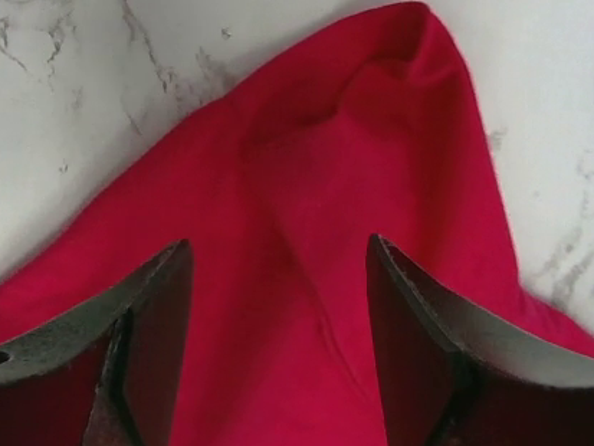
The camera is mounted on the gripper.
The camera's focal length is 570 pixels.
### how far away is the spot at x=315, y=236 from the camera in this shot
Approx. 18.1 cm.

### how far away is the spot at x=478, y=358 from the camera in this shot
Approx. 7.6 cm.

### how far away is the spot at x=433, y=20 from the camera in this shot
Approx. 16.8 cm.

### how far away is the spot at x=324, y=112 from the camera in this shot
Approx. 17.5 cm.

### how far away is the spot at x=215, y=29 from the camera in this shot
Approx. 16.3 cm.

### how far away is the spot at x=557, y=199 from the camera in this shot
Approx. 24.0 cm.

